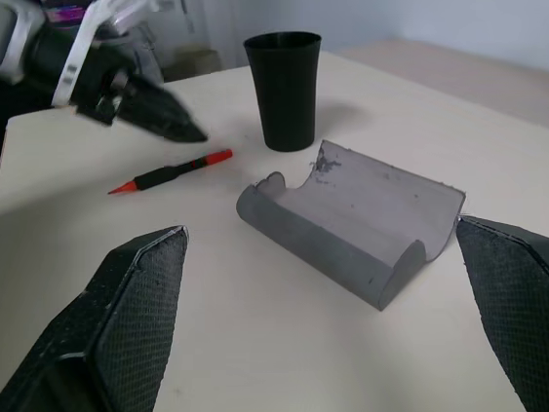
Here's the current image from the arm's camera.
how far away is point (377, 293) from the camera in this shot
Measure in meters. Round it. Use a full sentence.
=> Point (377, 293) lies at roughly 0.24 m from the camera.
Compare point (525, 271) with point (132, 97): which one is closer to the camera? Use a full sentence.
=> Weighing point (525, 271) against point (132, 97) for camera distance, the nearer is point (525, 271).
Checking: how far is point (436, 242) from my camera right now in meters? Round it. Use a full sentence.
=> The range from the camera to point (436, 242) is 0.29 m.
Estimate the distance that separates point (132, 97) and point (436, 242). Measure in meters. Round it. Use a full sentence.
=> A straight line from point (132, 97) to point (436, 242) would be 0.26 m long.
